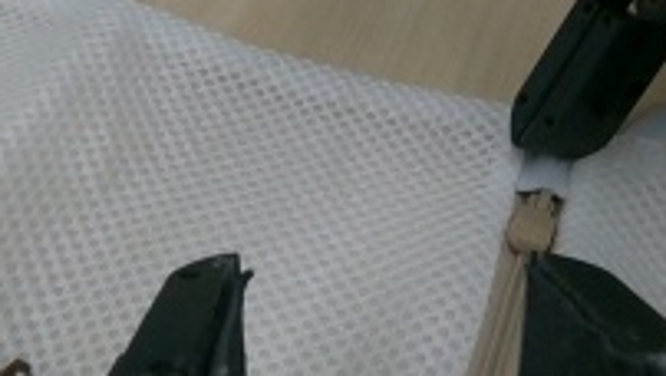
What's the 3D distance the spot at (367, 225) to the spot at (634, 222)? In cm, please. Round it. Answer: Roughly 7 cm.
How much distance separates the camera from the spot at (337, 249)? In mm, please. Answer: Around 180 mm.
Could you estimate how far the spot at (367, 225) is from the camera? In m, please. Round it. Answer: I'd say 0.18 m.
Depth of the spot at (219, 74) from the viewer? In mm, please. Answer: I'd say 217 mm.
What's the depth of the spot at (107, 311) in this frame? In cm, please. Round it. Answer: About 16 cm.
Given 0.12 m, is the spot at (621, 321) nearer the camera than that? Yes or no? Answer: yes
